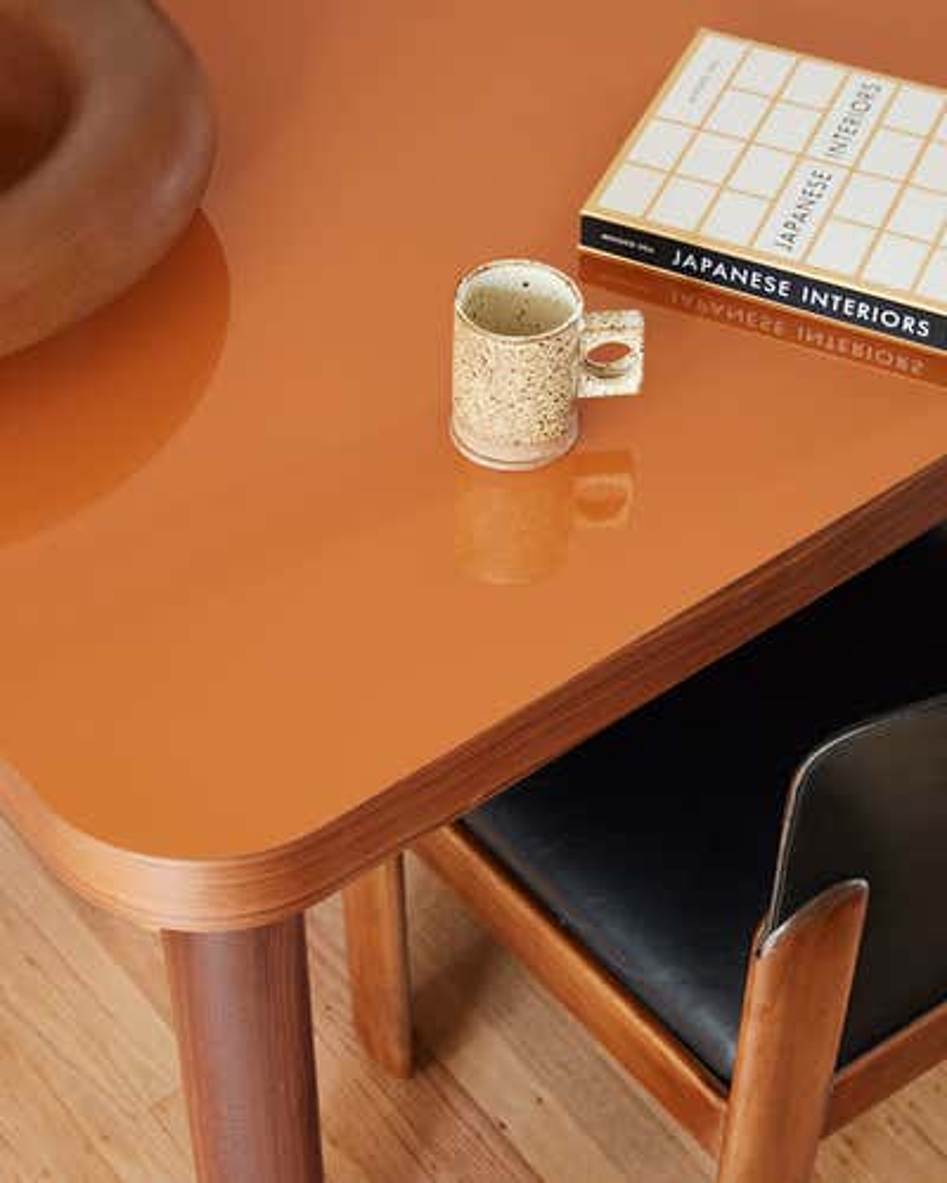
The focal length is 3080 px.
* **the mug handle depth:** 2.0 m
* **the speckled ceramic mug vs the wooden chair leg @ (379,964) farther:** the wooden chair leg
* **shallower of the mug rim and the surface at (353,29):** the mug rim
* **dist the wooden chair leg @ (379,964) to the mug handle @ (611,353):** 0.6 m
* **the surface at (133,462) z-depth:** 1.8 m
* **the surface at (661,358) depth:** 1.9 m
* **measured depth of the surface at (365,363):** 1.9 m
